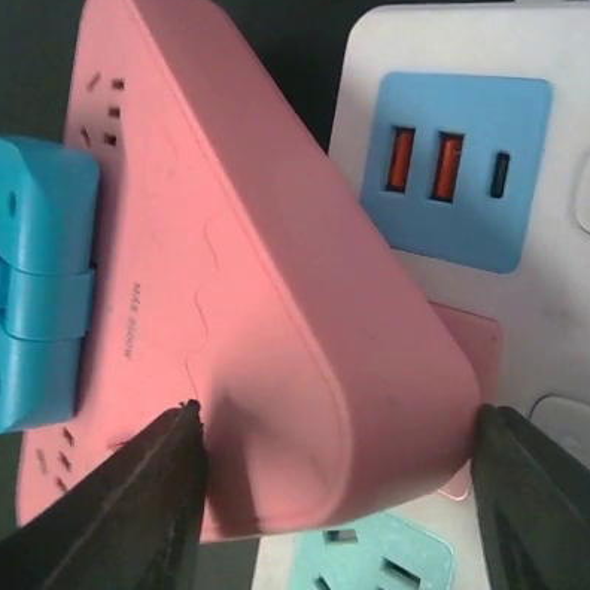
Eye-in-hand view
* **gripper centering move for the pink block at [252, 298]:** 0.5in to the left; 1.0in up
